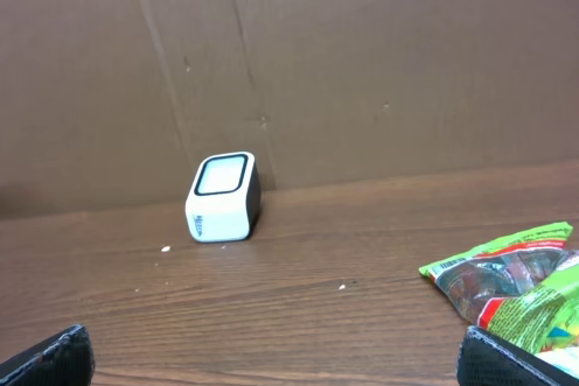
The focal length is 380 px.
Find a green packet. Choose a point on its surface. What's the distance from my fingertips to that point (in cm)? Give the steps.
Where the fingertips would meet: pixel (272, 347), depth ≈ 9.5 cm
Green packet: pixel (499, 269), depth ≈ 32.6 cm
Forward = object depth - fingertip depth = 32.6 - 9.5 = 23.1 cm
Right of the fingertips ≈ 19.6 cm
Down from the fingertips ≈ 1.9 cm
Distance = sqrt(forward^2 + right^2 + down^2) = sqrt(23.1^2 + 19.6^2 + 1.9^2) = 30.4 cm
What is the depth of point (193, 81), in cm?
60.6
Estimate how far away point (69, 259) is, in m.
0.579
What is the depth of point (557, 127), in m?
0.529
